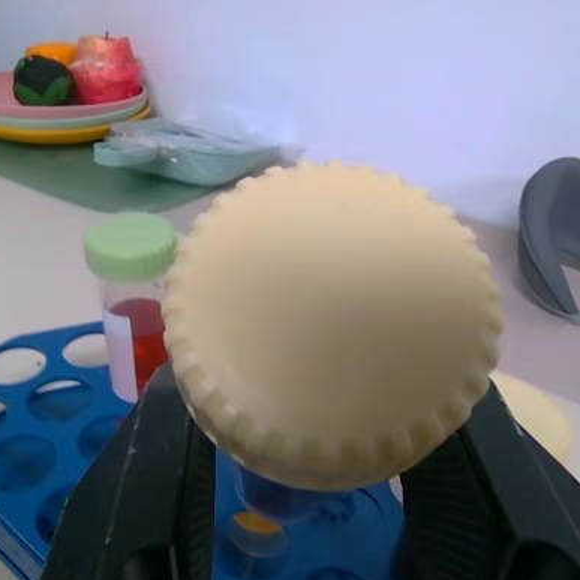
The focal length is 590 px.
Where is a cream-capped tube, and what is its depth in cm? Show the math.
Pixel: (333, 322)
Opposite edges: (211, 439), (444, 205)
Span in the image = √((444 − 211)² + (439 − 205)²) = 330 px
Real span ≈ 3.8 cm
Distance = focal length × real span ÷ span in the image = 590 × 3.8 ÷ 330 = 6.8 cm
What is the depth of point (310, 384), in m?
0.060
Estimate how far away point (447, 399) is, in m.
0.060
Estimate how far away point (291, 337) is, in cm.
6.2
